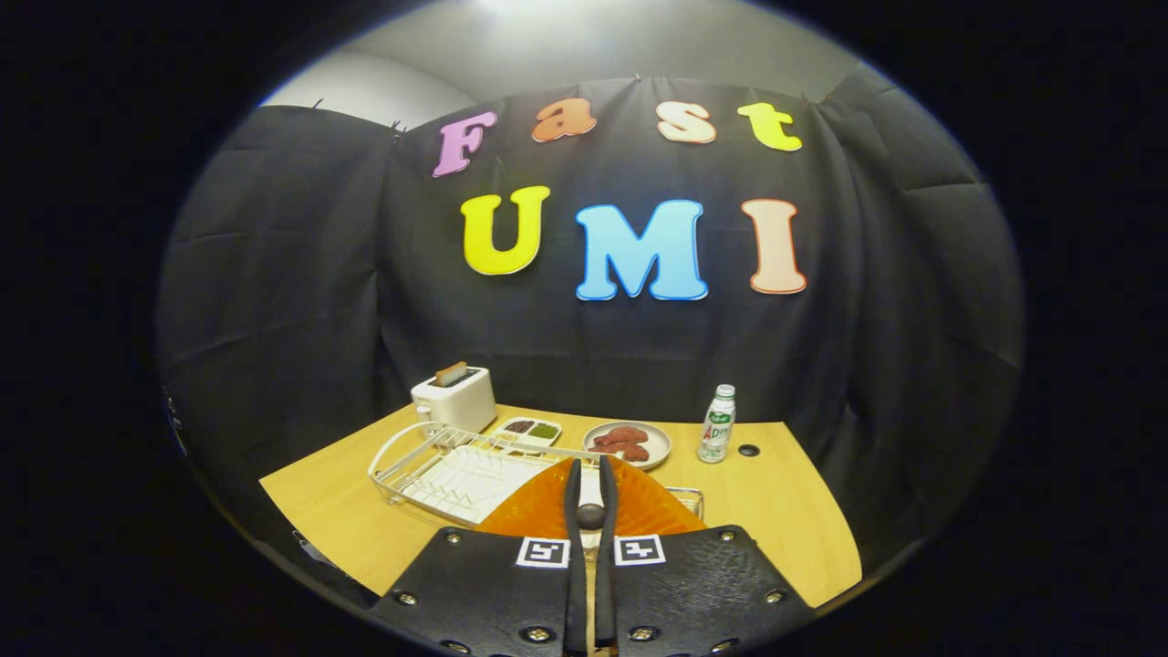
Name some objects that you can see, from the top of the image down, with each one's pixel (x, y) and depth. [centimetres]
1. blue letter M: [668, 239], 71.9 cm
2. yellow letter U: [480, 253], 83.0 cm
3. white toaster: [467, 401], 66.2 cm
4. white bottle: [719, 419], 53.4 cm
5. white plate: [658, 445], 64.1 cm
6. white wire dish rack: [460, 476], 50.1 cm

